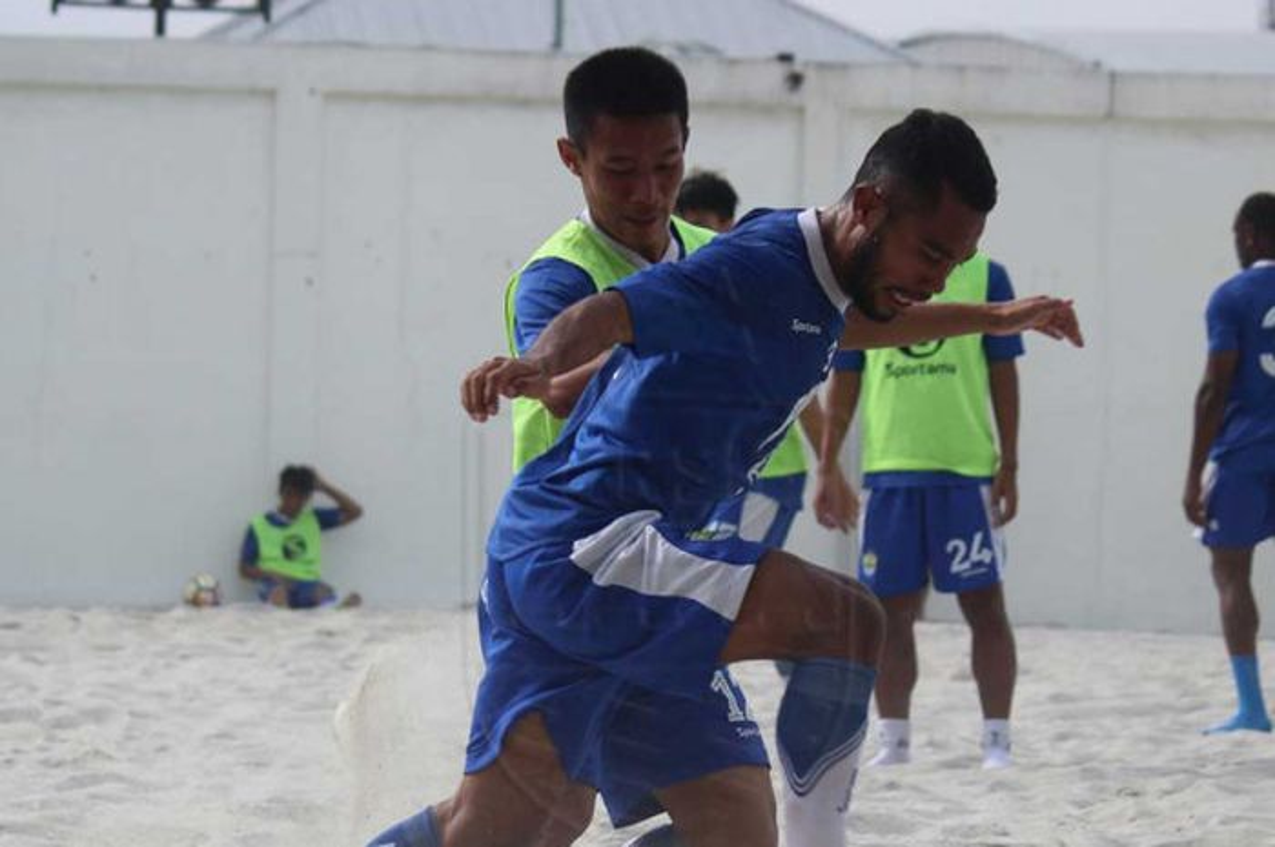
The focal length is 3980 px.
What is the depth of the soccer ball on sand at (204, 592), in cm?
2067.6
